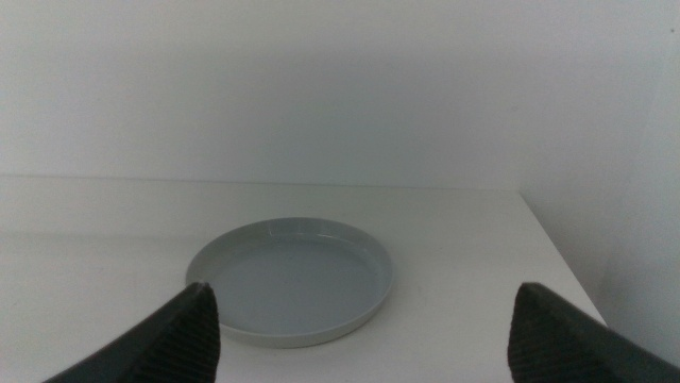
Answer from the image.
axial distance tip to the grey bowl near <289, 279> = 29.5 cm
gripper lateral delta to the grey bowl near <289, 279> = 5.3 cm left
